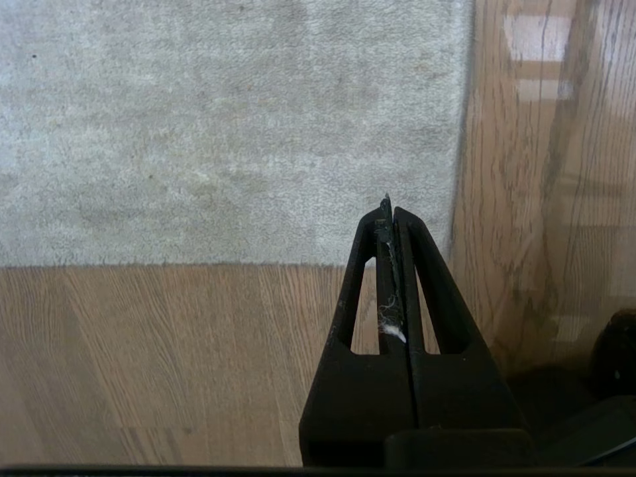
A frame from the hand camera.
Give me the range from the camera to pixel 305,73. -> 0.426m
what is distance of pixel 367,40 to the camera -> 0.408m
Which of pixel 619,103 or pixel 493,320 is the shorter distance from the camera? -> pixel 619,103
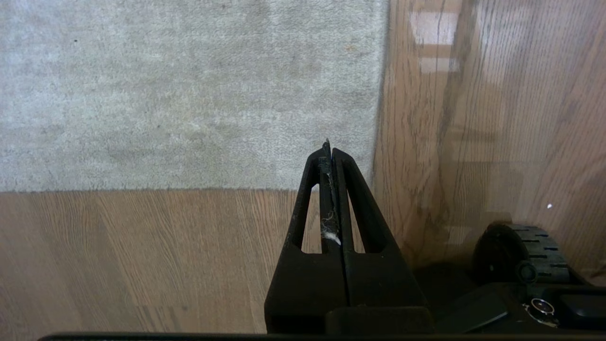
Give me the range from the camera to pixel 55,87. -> 0.455m
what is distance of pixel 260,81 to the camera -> 0.437m
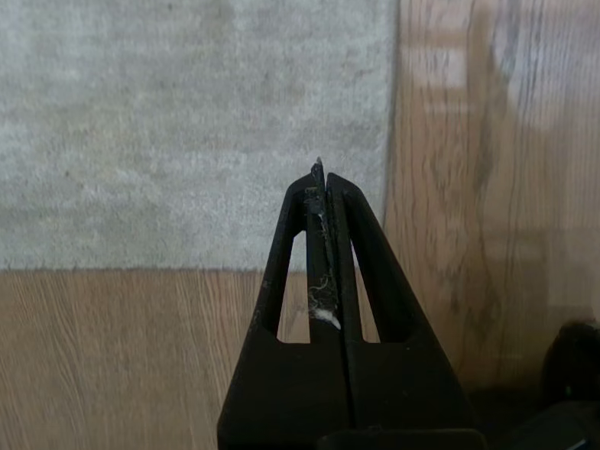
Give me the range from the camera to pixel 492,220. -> 0.542m
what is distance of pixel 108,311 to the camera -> 0.565m
